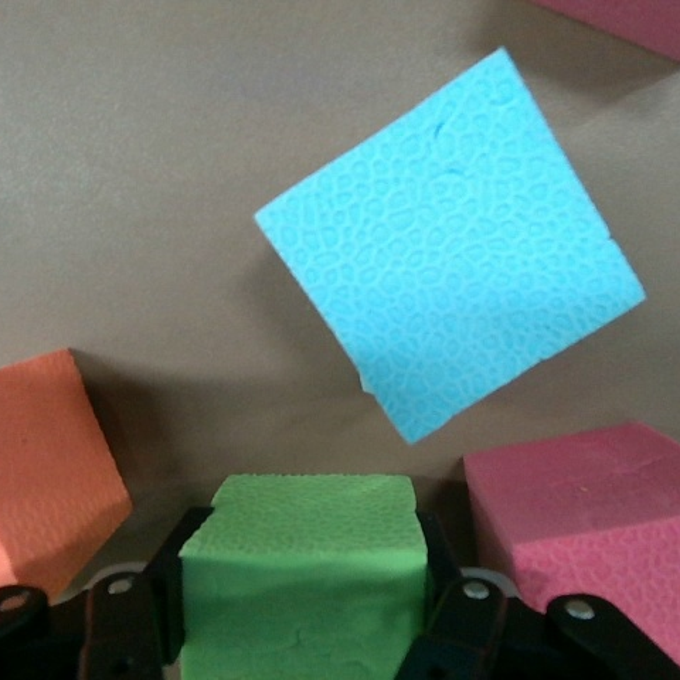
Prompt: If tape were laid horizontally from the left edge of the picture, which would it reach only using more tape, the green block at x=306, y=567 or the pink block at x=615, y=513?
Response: The pink block.

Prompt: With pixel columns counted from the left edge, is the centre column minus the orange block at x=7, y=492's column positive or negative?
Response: Positive.

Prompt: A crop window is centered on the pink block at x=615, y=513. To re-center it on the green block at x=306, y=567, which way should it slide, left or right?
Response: Left.

